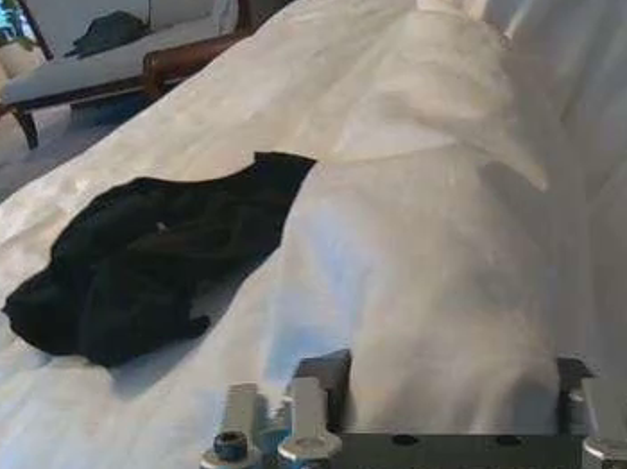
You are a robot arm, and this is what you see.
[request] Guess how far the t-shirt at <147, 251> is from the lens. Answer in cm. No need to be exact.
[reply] ~60 cm
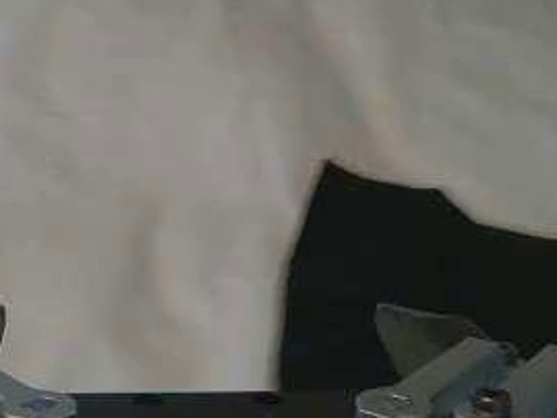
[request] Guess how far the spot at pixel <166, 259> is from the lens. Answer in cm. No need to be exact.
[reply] ~44 cm
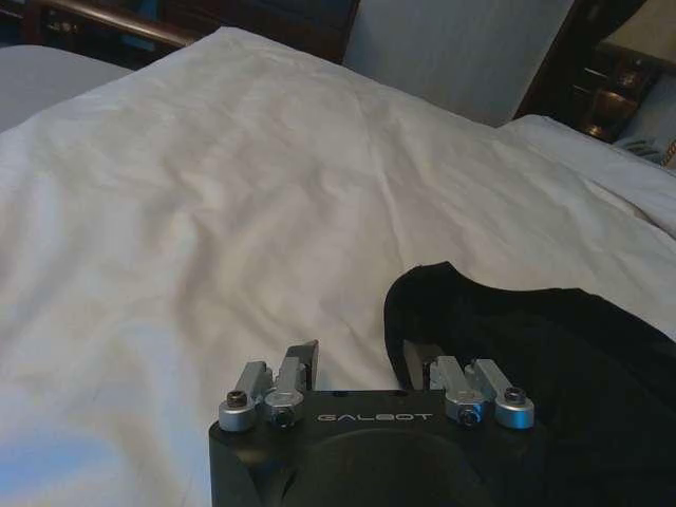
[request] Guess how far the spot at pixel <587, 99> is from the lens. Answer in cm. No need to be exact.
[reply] ~292 cm
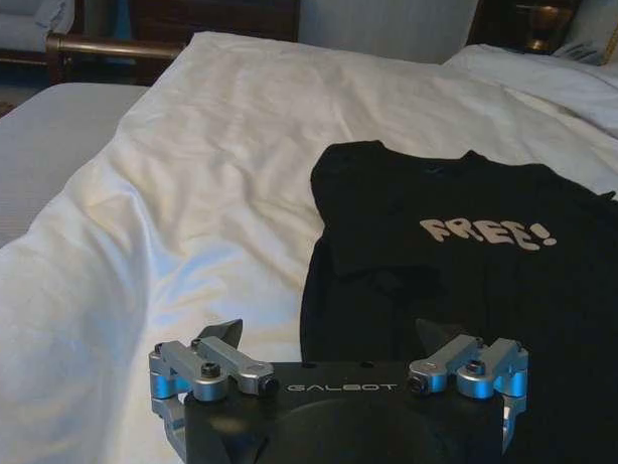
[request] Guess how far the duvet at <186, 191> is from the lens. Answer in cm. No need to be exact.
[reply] ~49 cm
